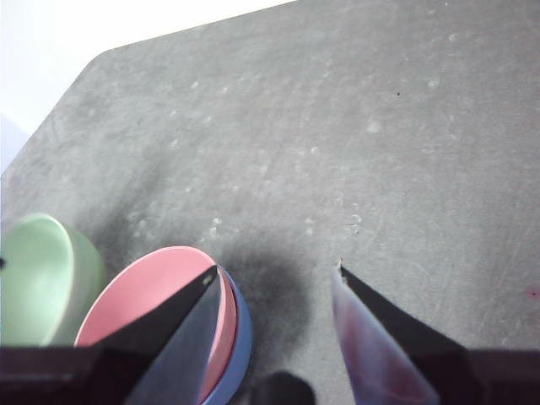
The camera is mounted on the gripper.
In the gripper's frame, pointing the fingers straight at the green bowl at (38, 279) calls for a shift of 27.5 cm to the left and 17.2 cm down.
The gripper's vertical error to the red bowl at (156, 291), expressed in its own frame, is 14.4 cm down.
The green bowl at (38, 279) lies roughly 42.5 cm from the fingertips.
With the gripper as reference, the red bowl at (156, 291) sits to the left.
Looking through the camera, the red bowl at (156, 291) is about 37.1 cm away.
